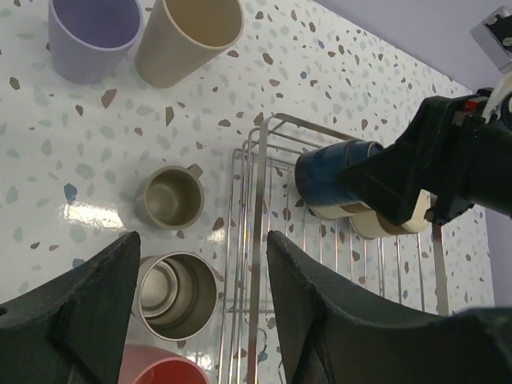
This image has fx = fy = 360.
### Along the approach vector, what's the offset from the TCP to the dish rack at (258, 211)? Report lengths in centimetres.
12.6cm

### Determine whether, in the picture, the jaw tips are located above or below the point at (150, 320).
above

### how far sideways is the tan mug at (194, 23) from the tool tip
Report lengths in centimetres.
left by 2.2cm

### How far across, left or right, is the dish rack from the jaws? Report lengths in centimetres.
right by 4.2cm

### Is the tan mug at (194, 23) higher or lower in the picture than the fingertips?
higher

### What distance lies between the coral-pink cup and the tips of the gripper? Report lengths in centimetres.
22.8cm

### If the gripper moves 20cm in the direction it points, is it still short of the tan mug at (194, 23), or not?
yep

